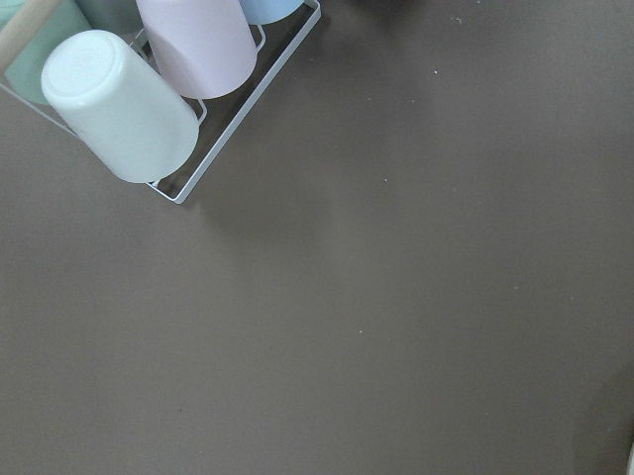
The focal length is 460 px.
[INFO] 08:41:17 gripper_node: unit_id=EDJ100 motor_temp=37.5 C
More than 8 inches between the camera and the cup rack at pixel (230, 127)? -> Yep
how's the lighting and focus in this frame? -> The light is dim and soft with faint shadows, and the image is reasonably sharp.
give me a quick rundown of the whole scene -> A wire rack with a wooden handle sits in the top left corner, holding several upside-down cups in pastel colours. The rest of the view is mostly a bare grey-brown surface with a few tiny specks on it. A sliver of something pale shows at the bottom right edge.
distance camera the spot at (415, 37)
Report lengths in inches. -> ~15.2 inches
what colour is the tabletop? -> Dull grey-brown
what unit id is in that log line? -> EDJ100
